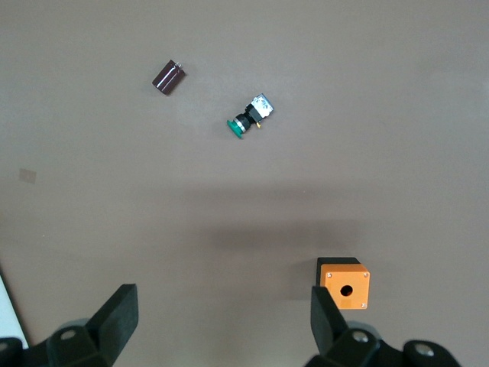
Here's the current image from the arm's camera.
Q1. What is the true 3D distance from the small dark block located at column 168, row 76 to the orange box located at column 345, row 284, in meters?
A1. They're about 0.466 m apart.

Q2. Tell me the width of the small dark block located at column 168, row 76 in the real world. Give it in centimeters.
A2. roughly 3.1 cm

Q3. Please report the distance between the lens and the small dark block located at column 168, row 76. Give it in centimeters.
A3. I'd estimate 48.9 cm.

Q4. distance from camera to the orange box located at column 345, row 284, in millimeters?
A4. 513 mm from the camera.

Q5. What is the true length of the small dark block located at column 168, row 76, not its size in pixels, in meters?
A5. Best guess, 0.056 m.

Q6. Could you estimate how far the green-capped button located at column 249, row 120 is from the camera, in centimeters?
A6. Around 50.3 cm.

